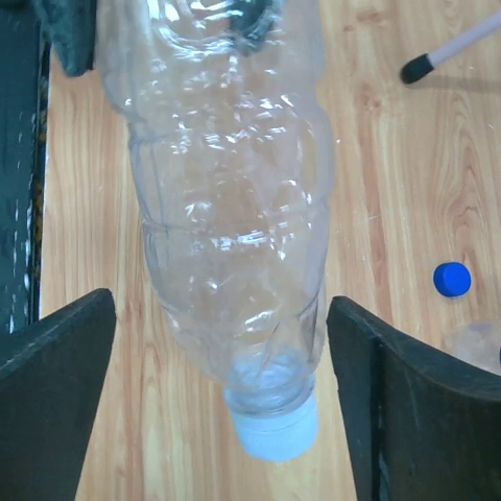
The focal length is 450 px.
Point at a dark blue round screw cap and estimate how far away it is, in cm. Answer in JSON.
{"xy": [452, 279], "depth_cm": 38.0}
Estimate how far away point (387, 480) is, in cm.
8.9
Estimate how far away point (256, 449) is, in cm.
15.0
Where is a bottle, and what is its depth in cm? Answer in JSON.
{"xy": [213, 65], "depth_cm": 10.1}
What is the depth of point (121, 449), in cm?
29.9
